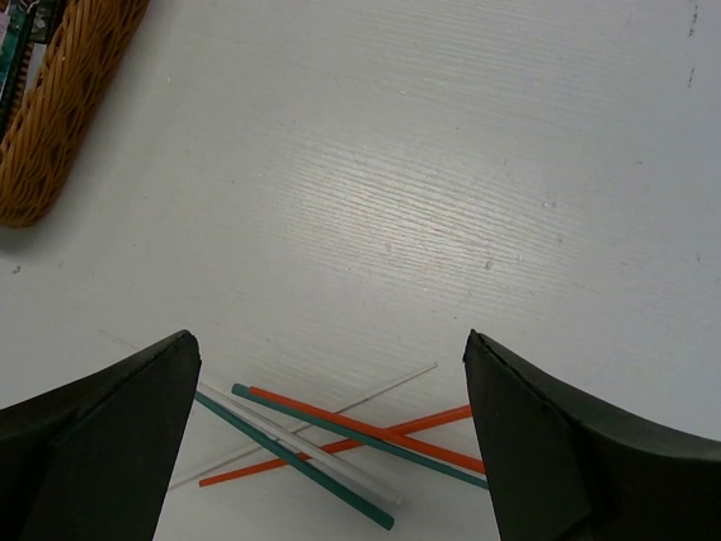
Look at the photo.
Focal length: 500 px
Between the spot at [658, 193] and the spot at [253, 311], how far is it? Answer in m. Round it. The 3D distance between the spot at [253, 311] and the spot at [658, 193] comes to 0.27 m.
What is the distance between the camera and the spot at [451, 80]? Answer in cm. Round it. The camera sees the spot at [451, 80] at a depth of 33 cm.
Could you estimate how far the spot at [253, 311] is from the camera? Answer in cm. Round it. Seen from the camera, the spot at [253, 311] lies at a depth of 33 cm.
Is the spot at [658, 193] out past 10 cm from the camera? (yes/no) yes
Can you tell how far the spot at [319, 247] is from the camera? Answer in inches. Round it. Looking through the camera, the spot at [319, 247] is about 13 in away.
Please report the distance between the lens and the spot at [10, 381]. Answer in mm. Along the camera's viewing axis, the spot at [10, 381] is 347 mm out.
